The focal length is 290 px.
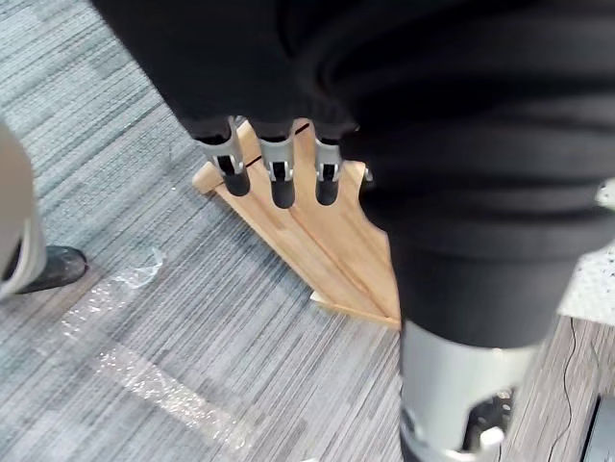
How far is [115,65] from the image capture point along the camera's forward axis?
0.489 meters

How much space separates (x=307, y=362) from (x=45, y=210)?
0.564 m

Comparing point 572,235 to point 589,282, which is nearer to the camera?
point 572,235

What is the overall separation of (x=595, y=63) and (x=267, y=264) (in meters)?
0.612

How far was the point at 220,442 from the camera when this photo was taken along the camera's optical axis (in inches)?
22.57

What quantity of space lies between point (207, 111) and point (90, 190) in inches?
20.26

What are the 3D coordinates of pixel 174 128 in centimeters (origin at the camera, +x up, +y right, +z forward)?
(20.7, -25.7, 53.3)

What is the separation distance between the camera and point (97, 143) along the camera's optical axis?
1.556ft

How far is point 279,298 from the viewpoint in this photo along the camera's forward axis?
641mm

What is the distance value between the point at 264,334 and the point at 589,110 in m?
0.642

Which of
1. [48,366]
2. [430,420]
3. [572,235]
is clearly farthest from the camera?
[48,366]

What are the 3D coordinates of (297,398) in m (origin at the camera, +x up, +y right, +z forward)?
(-0.361, -0.039, 0.663)

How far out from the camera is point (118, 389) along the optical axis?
48.6 cm

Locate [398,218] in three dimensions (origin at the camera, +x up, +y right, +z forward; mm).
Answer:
(4, 16, 55)

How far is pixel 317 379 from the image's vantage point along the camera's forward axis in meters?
0.690

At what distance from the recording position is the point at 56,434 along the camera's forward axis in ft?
1.446

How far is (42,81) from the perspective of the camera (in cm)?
43.9

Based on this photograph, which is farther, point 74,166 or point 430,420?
point 74,166

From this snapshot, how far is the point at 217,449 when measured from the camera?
57.0cm

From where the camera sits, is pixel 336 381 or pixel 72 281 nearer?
pixel 72 281

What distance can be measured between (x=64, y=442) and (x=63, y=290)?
23.7 centimetres

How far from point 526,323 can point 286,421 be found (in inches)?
28.54

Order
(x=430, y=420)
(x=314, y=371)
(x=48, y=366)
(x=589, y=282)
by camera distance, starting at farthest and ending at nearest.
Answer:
1. (x=314, y=371)
2. (x=48, y=366)
3. (x=589, y=282)
4. (x=430, y=420)
